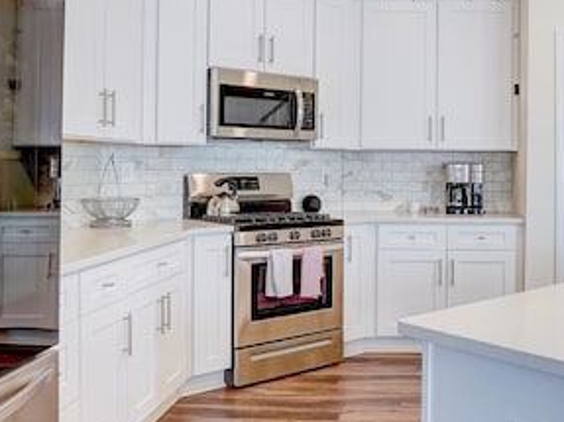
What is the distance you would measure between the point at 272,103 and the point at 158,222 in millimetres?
994

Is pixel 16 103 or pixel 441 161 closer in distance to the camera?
pixel 16 103

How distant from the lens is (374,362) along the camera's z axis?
13.4 ft

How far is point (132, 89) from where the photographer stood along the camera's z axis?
11.6 ft

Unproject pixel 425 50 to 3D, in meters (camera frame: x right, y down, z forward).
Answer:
(0.99, -1.11, 4.28)

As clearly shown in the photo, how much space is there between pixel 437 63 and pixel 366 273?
59.6 inches

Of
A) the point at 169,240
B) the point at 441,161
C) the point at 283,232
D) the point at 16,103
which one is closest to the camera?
the point at 16,103

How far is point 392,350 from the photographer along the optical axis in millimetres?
4296

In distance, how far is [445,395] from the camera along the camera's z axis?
138 centimetres

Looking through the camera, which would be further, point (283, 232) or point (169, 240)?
point (283, 232)

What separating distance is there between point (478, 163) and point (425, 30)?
103 centimetres

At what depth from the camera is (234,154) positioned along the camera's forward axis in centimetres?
442

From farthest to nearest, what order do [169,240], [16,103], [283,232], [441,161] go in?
[441,161], [283,232], [169,240], [16,103]

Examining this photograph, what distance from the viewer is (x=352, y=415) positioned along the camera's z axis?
324 centimetres

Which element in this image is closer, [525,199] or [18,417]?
[18,417]

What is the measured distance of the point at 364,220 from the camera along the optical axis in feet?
13.6

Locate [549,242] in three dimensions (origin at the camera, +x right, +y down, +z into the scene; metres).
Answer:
(1.69, 0.21, 3.87)

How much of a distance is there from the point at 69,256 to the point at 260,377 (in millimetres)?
1616

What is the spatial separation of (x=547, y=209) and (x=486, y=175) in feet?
2.42

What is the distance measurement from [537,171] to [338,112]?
1.40 m

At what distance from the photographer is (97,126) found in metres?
3.19

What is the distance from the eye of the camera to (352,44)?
4.38m

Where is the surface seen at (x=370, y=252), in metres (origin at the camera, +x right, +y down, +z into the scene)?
(0.59, 0.27, 4.20)
